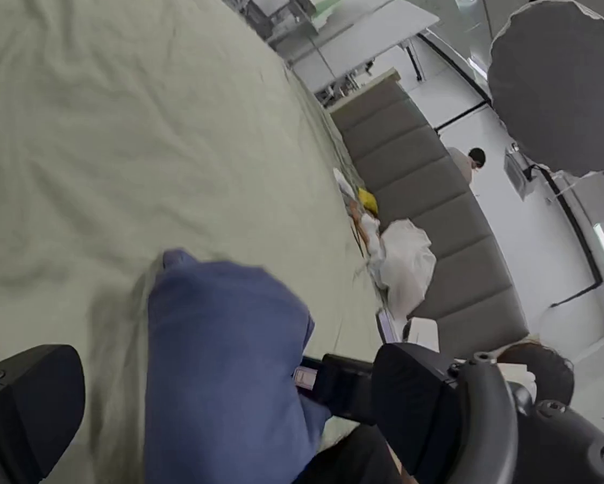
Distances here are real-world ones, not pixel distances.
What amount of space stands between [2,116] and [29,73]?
50 millimetres

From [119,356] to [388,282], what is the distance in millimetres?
673

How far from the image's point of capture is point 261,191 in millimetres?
386

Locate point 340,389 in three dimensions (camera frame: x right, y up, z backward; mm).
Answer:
(38, -127, -248)

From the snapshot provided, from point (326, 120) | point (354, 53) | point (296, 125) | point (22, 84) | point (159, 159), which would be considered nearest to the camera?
point (22, 84)

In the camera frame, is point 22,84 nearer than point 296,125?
Yes

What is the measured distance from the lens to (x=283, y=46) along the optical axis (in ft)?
12.024

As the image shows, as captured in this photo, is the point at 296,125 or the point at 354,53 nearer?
the point at 296,125

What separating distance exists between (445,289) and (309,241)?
0.605 metres

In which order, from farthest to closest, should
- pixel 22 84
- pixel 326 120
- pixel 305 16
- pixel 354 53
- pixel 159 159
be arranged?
pixel 305 16 → pixel 354 53 → pixel 326 120 → pixel 159 159 → pixel 22 84

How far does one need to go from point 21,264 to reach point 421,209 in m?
1.031

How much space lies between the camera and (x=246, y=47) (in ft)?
2.222

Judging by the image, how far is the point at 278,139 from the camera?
0.541 meters

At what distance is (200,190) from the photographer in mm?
270

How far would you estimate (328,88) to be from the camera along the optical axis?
9.031ft

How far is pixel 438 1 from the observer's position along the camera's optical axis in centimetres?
609.9

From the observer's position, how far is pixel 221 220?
0.927ft

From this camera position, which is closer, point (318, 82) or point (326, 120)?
point (326, 120)

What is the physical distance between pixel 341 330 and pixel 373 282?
320mm

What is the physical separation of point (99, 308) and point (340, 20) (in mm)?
4135

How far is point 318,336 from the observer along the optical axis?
0.375 meters

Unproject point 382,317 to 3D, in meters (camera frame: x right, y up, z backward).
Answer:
(0.186, -0.171, -0.680)

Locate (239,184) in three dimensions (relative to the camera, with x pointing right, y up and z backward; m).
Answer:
(-0.072, 0.066, -0.341)
